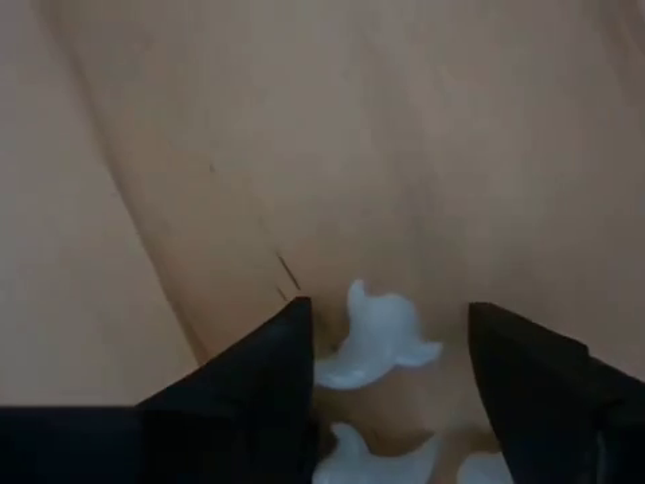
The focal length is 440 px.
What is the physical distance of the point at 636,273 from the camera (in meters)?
0.10

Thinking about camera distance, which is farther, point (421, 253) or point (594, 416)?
point (421, 253)

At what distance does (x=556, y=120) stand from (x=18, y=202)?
138mm

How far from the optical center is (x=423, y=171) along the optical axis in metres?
0.11

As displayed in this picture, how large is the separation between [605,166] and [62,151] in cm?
13.7

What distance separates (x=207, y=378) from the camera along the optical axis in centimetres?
6.7

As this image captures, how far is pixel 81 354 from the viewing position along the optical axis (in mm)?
117

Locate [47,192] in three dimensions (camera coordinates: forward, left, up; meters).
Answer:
(0.117, 0.070, 0.012)

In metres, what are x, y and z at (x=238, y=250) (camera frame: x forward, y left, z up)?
(0.112, 0.021, -0.002)

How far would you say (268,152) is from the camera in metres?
0.11

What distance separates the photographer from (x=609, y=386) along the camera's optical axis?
2.37 inches

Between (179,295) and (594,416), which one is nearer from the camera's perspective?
(594,416)

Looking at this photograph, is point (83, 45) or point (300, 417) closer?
point (300, 417)

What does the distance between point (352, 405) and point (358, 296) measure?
2.8 centimetres

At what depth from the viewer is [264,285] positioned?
112mm

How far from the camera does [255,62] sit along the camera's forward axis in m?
0.11

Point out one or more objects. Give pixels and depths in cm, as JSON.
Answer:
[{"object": "white ghost-shaped trinket", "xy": [376, 342], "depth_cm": 10.8}]

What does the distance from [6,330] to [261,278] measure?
0.07 meters
